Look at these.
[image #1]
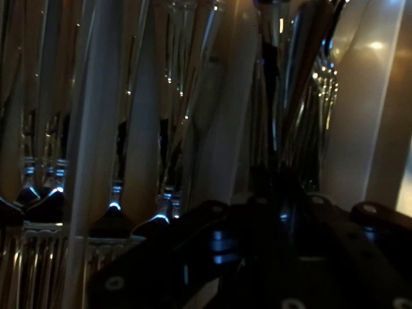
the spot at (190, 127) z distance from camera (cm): 16.9
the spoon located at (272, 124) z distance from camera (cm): 17.1
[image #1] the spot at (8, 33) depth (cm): 15.5
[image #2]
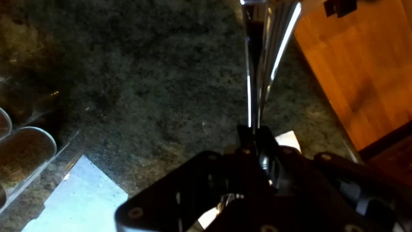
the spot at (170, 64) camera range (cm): 22.8
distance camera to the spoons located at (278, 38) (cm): 14.8
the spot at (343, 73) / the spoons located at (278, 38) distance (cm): 120.0
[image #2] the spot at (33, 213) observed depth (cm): 28.1
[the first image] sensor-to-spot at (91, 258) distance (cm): 15.7
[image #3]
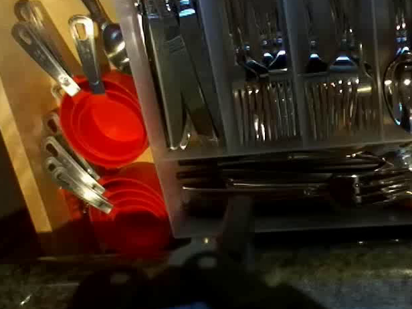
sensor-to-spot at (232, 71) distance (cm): 45.2
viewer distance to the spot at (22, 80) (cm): 48.9
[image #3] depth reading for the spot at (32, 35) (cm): 47.7
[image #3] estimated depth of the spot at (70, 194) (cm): 52.9
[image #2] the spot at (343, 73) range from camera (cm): 116.1
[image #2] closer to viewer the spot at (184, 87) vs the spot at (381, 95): spot at (184, 87)
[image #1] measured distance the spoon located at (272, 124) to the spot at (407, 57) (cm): 7.2
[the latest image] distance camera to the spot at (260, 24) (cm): 43.3
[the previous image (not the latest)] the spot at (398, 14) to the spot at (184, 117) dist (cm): 129.7
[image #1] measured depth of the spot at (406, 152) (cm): 14.8
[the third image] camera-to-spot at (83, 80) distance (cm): 48.1
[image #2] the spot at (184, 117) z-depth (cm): 24.9
